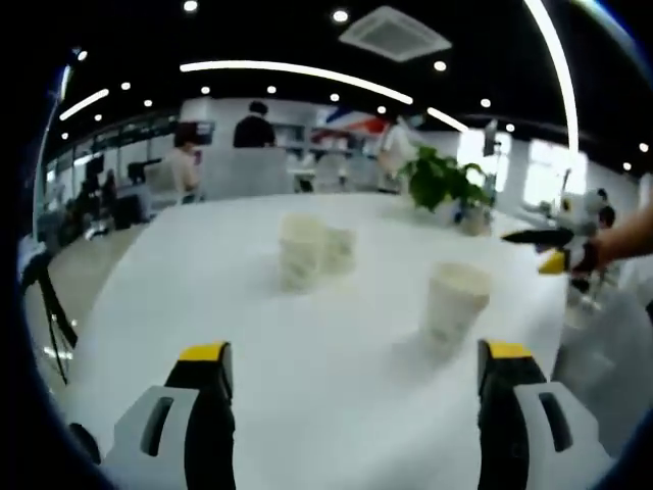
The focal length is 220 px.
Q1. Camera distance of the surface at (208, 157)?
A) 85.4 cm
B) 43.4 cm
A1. A)

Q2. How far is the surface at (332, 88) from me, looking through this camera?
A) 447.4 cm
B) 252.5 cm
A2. A)

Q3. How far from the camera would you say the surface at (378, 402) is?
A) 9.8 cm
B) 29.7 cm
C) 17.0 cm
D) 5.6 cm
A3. C)

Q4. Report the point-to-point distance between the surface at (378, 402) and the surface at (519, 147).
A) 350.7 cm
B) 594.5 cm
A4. B)

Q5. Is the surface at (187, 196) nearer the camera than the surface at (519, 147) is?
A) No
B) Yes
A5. B)

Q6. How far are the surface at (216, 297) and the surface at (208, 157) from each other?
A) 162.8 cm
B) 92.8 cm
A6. B)

